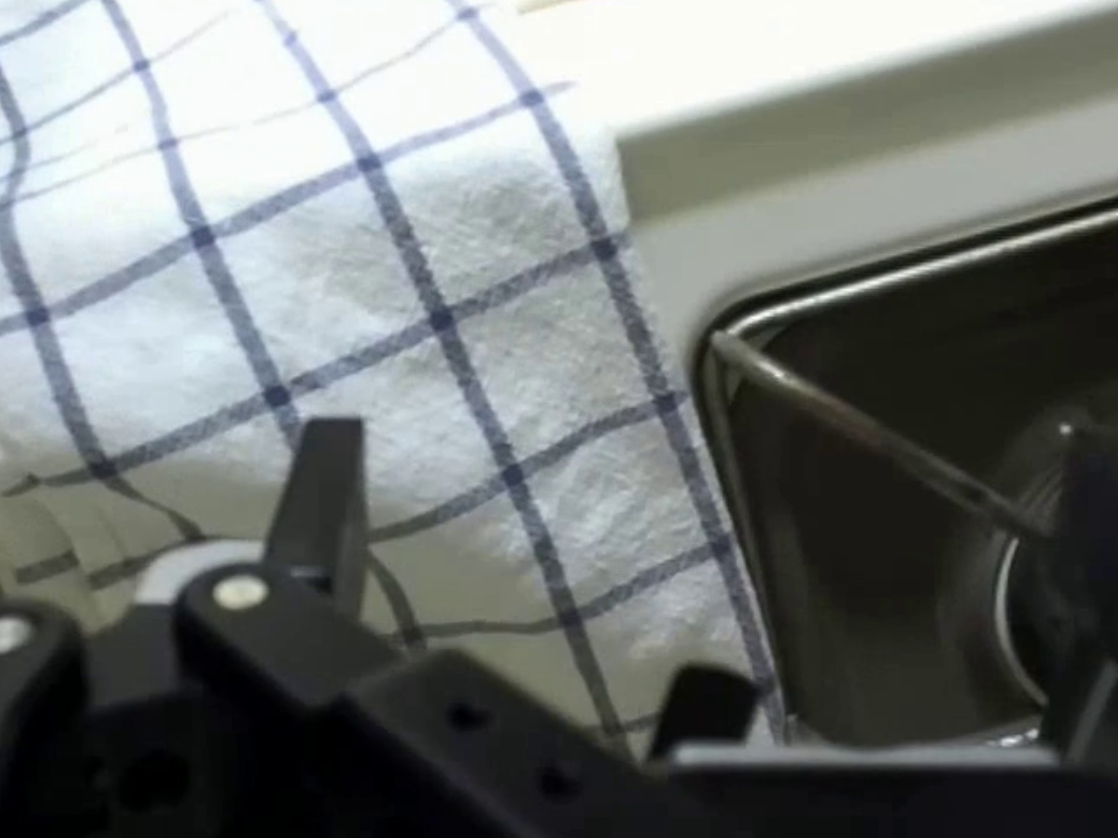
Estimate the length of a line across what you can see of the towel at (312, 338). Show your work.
Real span ≈ 14.6 cm
Opposite edges: (2, 494), (620, 185)
Apparent span = sqrt((620 - 2)^2 + (494 - 185)^2) = 691 px
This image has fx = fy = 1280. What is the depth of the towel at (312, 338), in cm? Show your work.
Depth = focal length * real span / apparent span = 1280 * 14.6 / 691 = 27.0 cm
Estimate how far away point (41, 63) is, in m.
0.370
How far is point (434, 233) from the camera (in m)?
0.273
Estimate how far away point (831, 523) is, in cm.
32.0
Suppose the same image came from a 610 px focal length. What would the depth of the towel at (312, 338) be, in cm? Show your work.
Depth = focal length * real span / apparent span = 610 * 14.6 / 691 = 12.9 cm
